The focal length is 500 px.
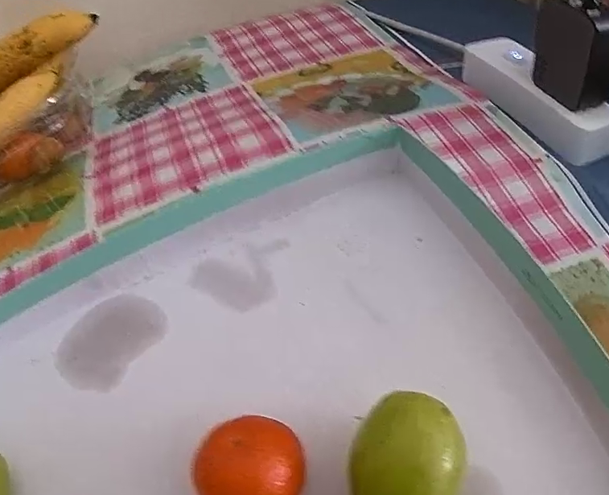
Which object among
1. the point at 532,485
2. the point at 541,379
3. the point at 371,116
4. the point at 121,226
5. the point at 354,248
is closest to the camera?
the point at 532,485

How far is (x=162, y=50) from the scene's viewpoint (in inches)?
17.57

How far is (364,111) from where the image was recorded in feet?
1.01

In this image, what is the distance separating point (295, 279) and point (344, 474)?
9.4 cm

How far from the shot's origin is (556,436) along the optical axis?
0.17 m

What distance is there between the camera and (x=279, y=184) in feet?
0.81

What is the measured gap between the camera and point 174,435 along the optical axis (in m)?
0.18

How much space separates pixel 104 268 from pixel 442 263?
0.536 feet

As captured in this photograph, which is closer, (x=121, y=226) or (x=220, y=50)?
(x=121, y=226)

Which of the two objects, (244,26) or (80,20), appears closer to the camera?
(80,20)

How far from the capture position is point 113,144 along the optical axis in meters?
0.34

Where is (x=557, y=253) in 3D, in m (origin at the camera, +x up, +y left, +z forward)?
(0.003, -0.128, 0.229)

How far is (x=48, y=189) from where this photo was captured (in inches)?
12.60

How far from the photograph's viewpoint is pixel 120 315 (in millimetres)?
230

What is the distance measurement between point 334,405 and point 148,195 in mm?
170

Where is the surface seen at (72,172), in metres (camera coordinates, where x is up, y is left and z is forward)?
(0.061, 0.163, 0.327)

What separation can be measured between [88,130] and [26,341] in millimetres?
205

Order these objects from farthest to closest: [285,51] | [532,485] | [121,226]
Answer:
[285,51]
[121,226]
[532,485]

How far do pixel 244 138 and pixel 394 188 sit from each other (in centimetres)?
10.1

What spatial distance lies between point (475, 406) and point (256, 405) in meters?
0.09

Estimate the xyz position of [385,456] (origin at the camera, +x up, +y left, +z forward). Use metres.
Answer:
(-0.062, -0.026, 0.139)

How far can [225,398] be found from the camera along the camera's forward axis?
19.4cm
